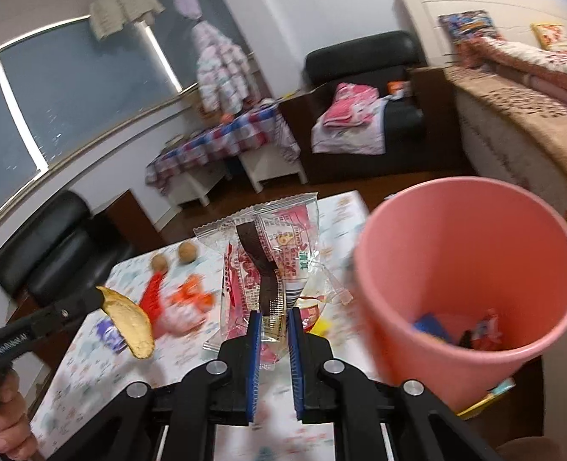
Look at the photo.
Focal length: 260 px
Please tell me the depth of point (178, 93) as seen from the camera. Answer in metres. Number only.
2.270
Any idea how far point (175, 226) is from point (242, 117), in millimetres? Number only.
1062
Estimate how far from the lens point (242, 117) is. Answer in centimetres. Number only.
149.1
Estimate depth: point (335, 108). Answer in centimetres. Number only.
125.2
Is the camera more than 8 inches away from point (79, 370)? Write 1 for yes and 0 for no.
1
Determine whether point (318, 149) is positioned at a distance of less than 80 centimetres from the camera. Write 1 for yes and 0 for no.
0
